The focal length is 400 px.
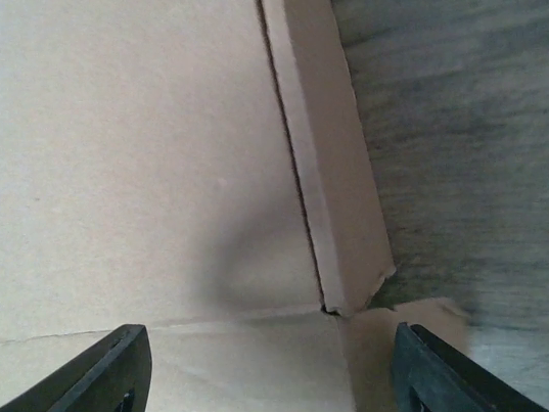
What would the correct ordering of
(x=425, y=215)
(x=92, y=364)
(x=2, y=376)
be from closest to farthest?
(x=92, y=364) < (x=425, y=215) < (x=2, y=376)

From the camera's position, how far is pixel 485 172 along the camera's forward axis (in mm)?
131

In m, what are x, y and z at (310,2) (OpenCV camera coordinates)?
(0.011, -0.065, 0.127)

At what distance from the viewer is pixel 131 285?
0.125m

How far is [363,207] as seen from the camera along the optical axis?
12.8cm

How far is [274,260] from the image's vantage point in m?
0.106

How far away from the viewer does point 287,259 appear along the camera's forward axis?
0.341 feet

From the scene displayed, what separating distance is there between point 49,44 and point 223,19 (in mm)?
74

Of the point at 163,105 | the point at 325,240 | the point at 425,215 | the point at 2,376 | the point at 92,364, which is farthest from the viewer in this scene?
the point at 2,376

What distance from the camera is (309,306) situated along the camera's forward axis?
102mm

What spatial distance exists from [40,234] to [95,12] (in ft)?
0.268

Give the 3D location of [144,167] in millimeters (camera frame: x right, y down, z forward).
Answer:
(-40, -12, 122)

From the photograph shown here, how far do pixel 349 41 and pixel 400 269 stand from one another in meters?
0.087

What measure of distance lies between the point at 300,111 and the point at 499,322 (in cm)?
9.6

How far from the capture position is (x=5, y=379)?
0.524 ft

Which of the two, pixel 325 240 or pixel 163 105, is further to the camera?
pixel 163 105

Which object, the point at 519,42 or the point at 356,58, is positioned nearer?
the point at 519,42

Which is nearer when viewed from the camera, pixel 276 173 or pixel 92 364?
pixel 92 364

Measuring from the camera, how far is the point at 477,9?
0.427 ft

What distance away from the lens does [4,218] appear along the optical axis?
0.156 meters

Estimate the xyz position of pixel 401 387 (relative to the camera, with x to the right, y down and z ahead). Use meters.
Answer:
(0.031, 0.044, 0.098)

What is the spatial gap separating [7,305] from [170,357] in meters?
0.084
